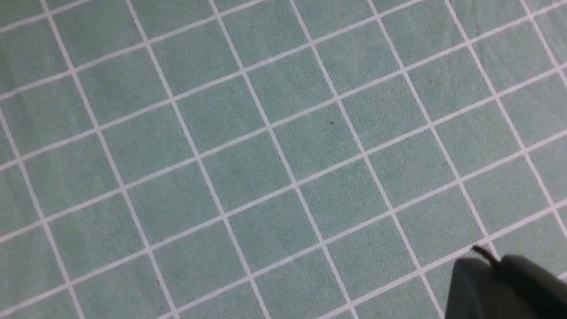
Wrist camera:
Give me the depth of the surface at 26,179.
34.0 cm
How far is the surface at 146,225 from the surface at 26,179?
7.6 cm
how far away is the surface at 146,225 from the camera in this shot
34.4 cm
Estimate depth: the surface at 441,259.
36.4 cm
